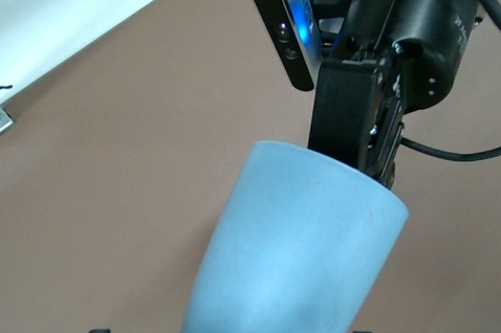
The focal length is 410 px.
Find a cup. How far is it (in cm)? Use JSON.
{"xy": [308, 229], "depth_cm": 18.1}
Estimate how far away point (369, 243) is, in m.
0.185
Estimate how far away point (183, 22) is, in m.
0.681
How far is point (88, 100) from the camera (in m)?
0.622
